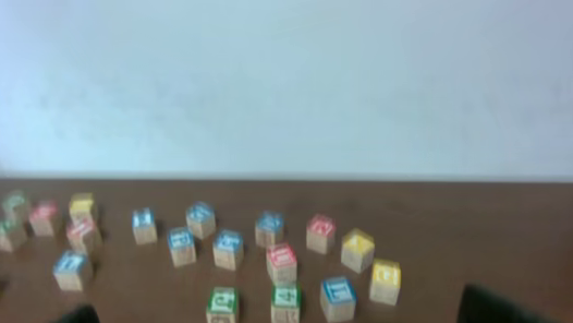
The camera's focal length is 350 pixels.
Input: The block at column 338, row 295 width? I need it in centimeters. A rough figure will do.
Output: 4 centimeters
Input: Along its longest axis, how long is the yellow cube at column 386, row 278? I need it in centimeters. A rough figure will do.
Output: 5 centimeters
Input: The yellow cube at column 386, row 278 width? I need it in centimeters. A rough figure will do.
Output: 3 centimeters
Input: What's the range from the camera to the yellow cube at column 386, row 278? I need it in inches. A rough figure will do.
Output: 16 inches
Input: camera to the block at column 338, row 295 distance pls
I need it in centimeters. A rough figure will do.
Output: 38 centimeters
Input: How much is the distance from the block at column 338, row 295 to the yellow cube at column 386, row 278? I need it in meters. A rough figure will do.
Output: 0.06 meters
